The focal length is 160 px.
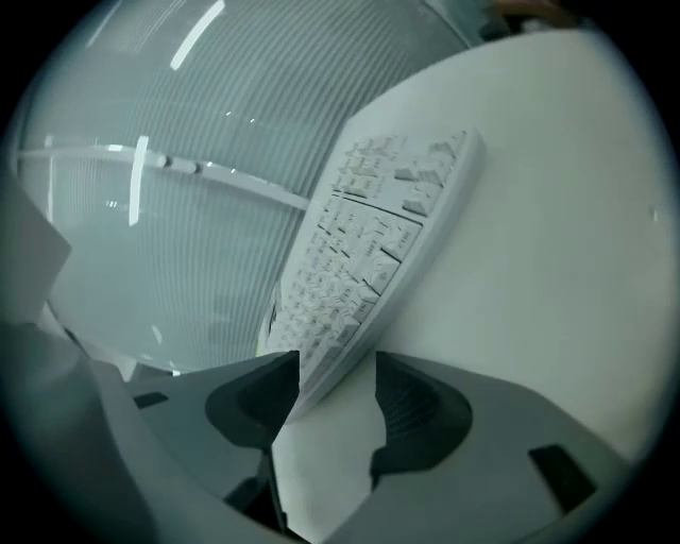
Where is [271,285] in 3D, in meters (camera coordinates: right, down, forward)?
(-0.231, 0.047, 0.509)

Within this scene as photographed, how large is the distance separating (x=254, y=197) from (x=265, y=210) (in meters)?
0.05

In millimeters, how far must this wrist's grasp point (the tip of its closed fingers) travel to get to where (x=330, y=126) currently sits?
476

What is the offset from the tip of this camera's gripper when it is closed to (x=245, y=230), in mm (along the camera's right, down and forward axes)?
(-256, -168, 294)

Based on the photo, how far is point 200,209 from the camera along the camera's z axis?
332mm

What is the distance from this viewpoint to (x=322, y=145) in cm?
34.6

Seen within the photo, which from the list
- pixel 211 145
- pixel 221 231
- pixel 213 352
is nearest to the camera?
pixel 211 145

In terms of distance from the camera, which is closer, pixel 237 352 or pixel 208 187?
pixel 208 187

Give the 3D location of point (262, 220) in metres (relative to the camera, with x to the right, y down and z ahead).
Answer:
(-0.212, -0.139, 0.402)

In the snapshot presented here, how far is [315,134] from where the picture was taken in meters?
0.33

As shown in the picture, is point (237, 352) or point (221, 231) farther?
point (237, 352)

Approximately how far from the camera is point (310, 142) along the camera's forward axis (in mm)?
337

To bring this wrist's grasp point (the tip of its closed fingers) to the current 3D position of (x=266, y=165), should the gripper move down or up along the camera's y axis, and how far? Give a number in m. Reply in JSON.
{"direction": "up", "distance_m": 0.316}

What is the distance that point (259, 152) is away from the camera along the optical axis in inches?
12.39

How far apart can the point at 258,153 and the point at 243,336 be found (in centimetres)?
64.9

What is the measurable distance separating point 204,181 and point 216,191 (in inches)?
1.70

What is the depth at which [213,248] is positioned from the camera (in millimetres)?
394

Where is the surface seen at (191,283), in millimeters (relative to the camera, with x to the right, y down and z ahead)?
(-495, 40, 420)

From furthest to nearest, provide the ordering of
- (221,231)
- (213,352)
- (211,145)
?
(213,352) → (221,231) → (211,145)

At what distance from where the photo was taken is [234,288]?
478 mm

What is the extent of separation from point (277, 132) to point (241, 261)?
1.216 ft

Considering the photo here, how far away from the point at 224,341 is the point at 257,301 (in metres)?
0.28

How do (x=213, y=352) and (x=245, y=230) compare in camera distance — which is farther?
(x=213, y=352)

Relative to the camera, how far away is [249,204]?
0.37m

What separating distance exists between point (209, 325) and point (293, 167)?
2.091 feet

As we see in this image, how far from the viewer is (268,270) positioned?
0.48 m
